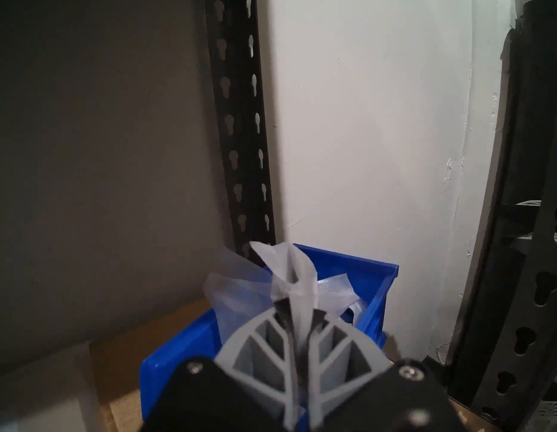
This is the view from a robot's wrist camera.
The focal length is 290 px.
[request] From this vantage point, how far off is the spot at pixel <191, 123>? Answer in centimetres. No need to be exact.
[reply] 31
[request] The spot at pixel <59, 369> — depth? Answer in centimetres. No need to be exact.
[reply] 19
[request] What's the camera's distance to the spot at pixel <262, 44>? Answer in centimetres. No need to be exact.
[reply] 33
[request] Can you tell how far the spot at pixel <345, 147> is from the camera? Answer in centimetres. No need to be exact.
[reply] 46
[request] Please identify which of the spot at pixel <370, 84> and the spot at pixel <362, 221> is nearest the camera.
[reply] spot at pixel <370, 84>
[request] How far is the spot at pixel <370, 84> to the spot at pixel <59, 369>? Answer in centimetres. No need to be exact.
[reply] 52
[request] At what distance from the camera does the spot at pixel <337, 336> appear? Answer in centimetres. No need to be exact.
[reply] 10
